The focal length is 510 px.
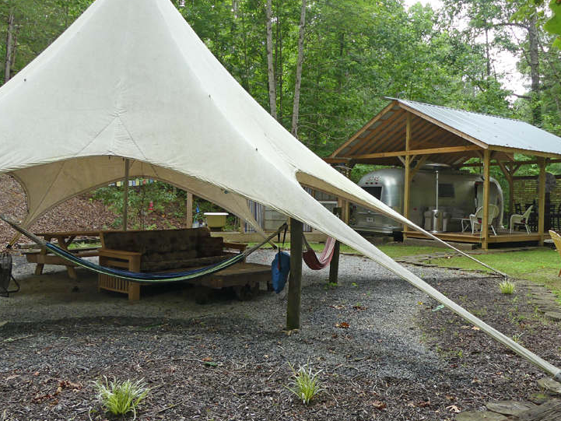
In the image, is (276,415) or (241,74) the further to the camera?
(241,74)

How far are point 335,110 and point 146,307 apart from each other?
11.8 meters

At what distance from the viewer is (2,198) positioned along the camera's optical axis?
13.7m

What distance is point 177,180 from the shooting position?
8579 mm

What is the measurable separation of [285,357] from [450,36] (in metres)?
27.4

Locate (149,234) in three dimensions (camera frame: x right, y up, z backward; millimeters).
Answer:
(-1693, -313, -6637)

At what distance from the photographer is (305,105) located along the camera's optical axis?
53.0 ft

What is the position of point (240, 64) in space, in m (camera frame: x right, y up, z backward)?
(-1.36, 4.92, -17.19)

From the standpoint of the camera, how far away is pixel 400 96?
63.9 feet

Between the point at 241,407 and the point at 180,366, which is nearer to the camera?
the point at 241,407

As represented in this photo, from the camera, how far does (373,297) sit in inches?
245

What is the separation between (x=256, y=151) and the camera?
4.48 metres

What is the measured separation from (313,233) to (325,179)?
7639mm

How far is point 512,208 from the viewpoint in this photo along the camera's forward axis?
1522 centimetres

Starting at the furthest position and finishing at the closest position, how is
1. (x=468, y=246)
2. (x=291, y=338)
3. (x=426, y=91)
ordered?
(x=426, y=91) > (x=468, y=246) > (x=291, y=338)

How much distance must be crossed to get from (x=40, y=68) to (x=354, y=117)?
1325 cm

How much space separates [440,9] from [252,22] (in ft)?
59.9

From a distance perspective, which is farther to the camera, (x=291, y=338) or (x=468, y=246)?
(x=468, y=246)

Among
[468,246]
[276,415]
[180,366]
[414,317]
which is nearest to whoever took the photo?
[276,415]

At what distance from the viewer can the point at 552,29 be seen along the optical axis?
1.88m

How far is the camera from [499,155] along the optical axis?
45.2ft

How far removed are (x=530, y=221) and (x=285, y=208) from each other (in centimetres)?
1365

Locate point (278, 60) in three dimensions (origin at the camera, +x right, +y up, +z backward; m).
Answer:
(-0.04, 4.90, -16.55)
